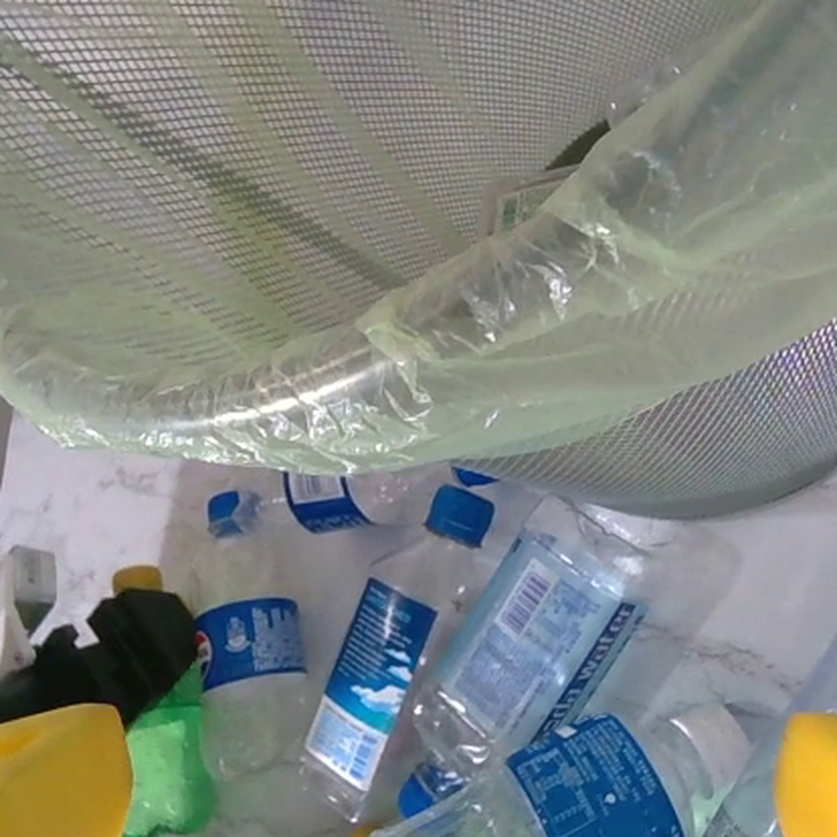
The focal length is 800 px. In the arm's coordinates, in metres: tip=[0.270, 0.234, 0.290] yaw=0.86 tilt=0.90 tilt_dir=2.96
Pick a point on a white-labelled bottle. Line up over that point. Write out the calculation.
White-labelled bottle: pixel (419, 591)
Spot straight below the gripper: (832, 717)
Offset right in the picture ≈ -0.162 m
Offset up in the picture ≈ 0.055 m
Picture right, in the arm's axes = (cos(yaw), sin(yaw)) = (cos(0.86), sin(0.86)) = (0.652, 0.758)
Picture up, in the arm's axes = (-sin(yaw), cos(yaw)) = (-0.758, 0.652)
Move = offset right × picture right + offset up × picture up = -0.162 × (0.652, 0.758) + 0.055 × (-0.758, 0.652) = (-0.147, -0.087) m
New position = tip + move = (0.270, 0.234) + (-0.147, -0.087) = (0.123, 0.147) m
Length of the move = √((-0.147)² + (-0.087)²) = 0.171 m
Lined up to begin with (within 0.02 m)? 0.171 ≥ 0.02, so no
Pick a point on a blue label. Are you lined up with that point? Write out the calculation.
Blue label: pixel (591, 783)
Spot straight below the gripper: (832, 717)
Offset right in the picture ≈ -0.072 m
Offset up in the picture ≈ -0.022 m
Picture right, in the arm's axes = (cos(yaw), sin(yaw)) = (cos(0.86), sin(0.86)) = (0.652, 0.758)
Picture up, in the arm's axes = (-sin(yaw), cos(yaw)) = (-0.758, 0.652)
Move = offset right × picture right + offset up × picture up = -0.072 × (0.652, 0.758) + (-0.022) × (-0.758, 0.652) = (-0.030, -0.069) m
New position = tip + move = (0.270, 0.234) + (-0.030, -0.069) = (0.240, 0.165) m
Length of the move = √((-0.030)² + (-0.069)²) = 0.075 m
Lined up (within 0.02 m)? 0.075 ≥ 0.02, so no
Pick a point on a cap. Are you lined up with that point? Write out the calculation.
Cap: pixel (459, 514)
Spot straight below the gripper: (832, 717)
Offset right in the picture ≈ -0.146 m
Offset up in the picture ≈ 0.092 m
Picture right, in the arm's axes = (cos(yaw), sin(yaw)) = (cos(0.86), sin(0.86)) = (0.652, 0.758)
Picture up, in the arm's axes = (-sin(yaw), cos(yaw)) = (-0.758, 0.652)
Move = offset right × picture right + offset up × picture up = -0.146 × (0.652, 0.758) + 0.092 × (-0.758, 0.652) = (-0.165, -0.051) m
New position = tip + move = (0.270, 0.234) + (-0.165, -0.051) = (0.105, 0.183) m
Length of the move = √((-0.165)² + (-0.051)²) = 0.173 m
Lined up (within 0.02 m)? 0.173 ≥ 0.02, so no
